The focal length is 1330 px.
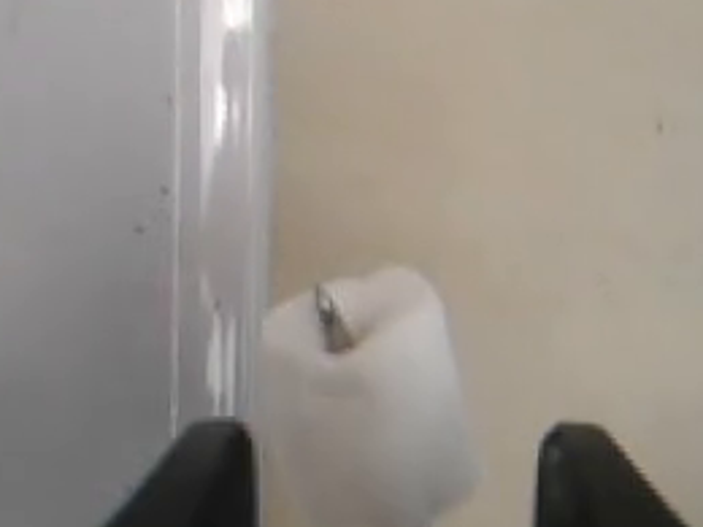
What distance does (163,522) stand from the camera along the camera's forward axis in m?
0.097

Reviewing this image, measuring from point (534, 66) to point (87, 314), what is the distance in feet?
0.587

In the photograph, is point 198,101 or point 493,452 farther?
point 493,452

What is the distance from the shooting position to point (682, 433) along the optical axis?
19.43 inches

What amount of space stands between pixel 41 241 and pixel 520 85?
0.178 meters

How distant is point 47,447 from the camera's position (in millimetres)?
232

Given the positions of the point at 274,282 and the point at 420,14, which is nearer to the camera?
the point at 274,282

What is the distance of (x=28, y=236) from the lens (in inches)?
8.81

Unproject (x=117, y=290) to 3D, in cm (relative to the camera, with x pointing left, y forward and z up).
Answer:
(4.2, 24.2, -0.5)

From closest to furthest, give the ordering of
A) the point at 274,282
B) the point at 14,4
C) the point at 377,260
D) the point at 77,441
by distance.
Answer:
the point at 14,4, the point at 77,441, the point at 274,282, the point at 377,260

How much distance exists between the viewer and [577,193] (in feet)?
1.319

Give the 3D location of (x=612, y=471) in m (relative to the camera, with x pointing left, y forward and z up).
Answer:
(-0.021, 0.107, -0.016)

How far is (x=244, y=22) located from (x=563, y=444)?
0.160 m

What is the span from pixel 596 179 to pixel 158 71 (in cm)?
20.4

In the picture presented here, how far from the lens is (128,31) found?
0.237 m

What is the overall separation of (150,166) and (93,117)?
1.7 centimetres

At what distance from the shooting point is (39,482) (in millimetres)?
232

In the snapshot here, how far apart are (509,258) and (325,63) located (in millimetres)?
103

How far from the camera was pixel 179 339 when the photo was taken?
25.6 centimetres

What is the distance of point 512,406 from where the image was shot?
0.379 m

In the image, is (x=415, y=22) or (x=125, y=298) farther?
(x=415, y=22)

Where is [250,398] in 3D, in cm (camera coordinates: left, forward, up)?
(2.0, 27.2, -2.7)

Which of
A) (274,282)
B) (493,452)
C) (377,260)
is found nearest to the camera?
(274,282)
